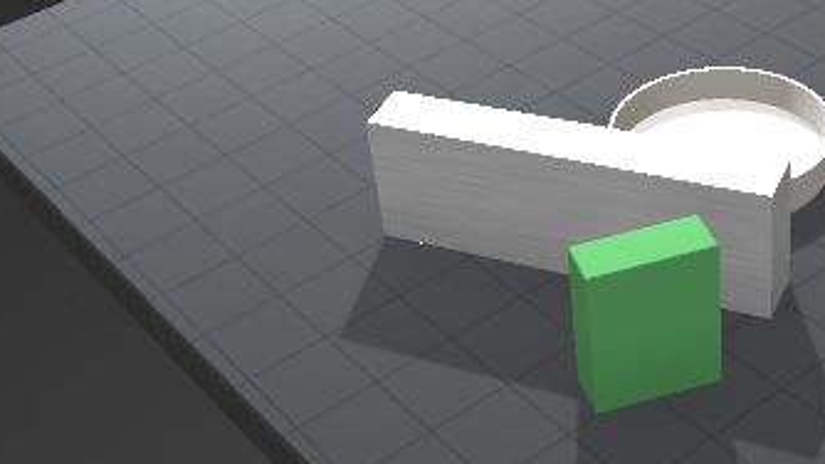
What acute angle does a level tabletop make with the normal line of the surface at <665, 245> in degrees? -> 88
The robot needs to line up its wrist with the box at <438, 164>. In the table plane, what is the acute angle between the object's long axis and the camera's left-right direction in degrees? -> 27
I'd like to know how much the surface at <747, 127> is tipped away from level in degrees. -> 0
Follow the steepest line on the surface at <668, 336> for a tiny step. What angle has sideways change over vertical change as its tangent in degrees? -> 0
